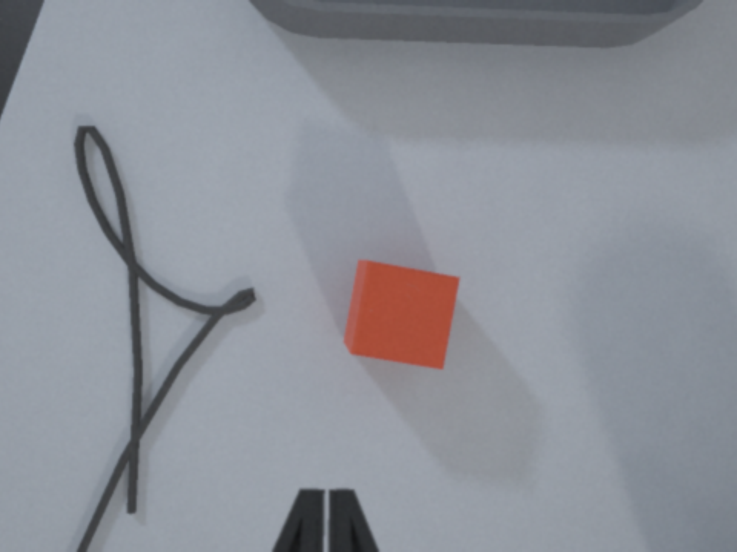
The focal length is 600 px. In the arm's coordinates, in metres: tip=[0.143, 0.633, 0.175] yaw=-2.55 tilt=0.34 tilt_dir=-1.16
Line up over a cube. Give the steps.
Cube: at (401, 315)
Going straight down, the gripper lands at: (310, 381)
Gap right in the image ≈ 0.030 m
Gap up in the image ≈ 0.030 m
Image right, in the arm's axes = (cos(yaw), sin(yaw)) = (cos(-2.55), sin(-2.55)) = (-0.830, -0.558)
Image up, in the arm's axes = (-sin(yaw), cos(yaw)) = (0.558, -0.830)
Move = gap right × image right + gap up × image up = 0.030 × (-0.830, -0.558) + 0.030 × (0.558, -0.830) = (-0.008, -0.042) m
Goal = tip + move = (0.143, 0.633) + (-0.008, -0.042) = (0.135, 0.591) m
Length of the move = √((-0.008)² + (-0.042)²) = 0.043 m
Lined up before the move (within 0.02 m)? 0.043 ≥ 0.02, so no
